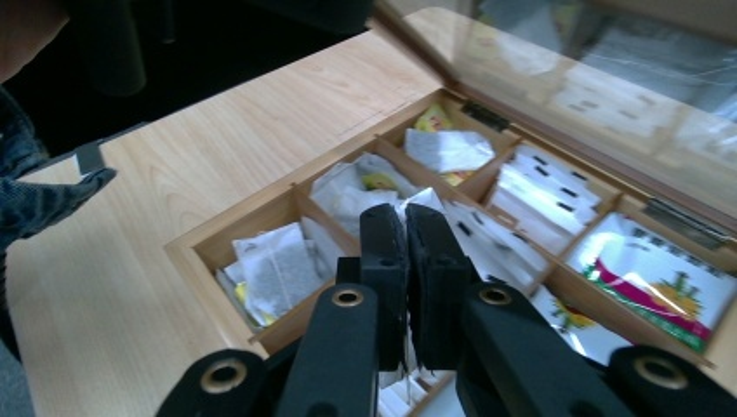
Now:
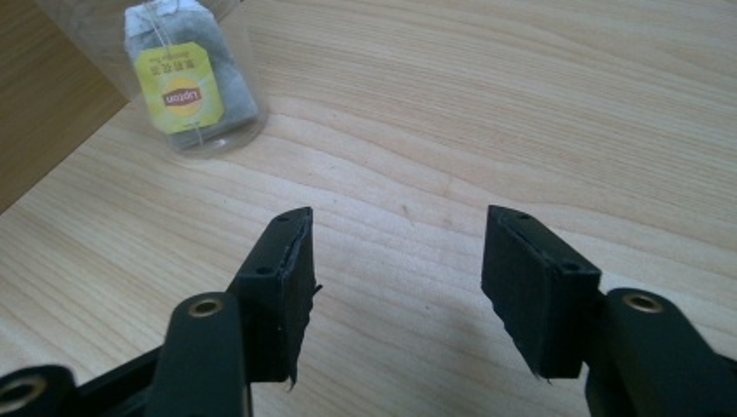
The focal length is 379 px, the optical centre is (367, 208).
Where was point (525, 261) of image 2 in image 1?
on the gripper
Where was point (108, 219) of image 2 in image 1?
out of view
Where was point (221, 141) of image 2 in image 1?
out of view
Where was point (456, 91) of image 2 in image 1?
out of view
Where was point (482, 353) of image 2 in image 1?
out of view
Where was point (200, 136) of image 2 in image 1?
out of view
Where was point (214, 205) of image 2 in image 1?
out of view
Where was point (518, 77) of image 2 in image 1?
out of view
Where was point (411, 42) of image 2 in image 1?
out of view
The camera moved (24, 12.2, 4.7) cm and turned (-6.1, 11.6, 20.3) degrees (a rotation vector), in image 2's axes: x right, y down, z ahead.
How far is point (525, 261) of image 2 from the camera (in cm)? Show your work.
Same point in image 1: it moves with the camera, so can't triangulate
Depth by eye: about 7.6 cm
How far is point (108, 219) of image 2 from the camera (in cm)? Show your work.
Same point in image 1: out of view, so can't triangulate
Depth by eye: about 14.9 cm
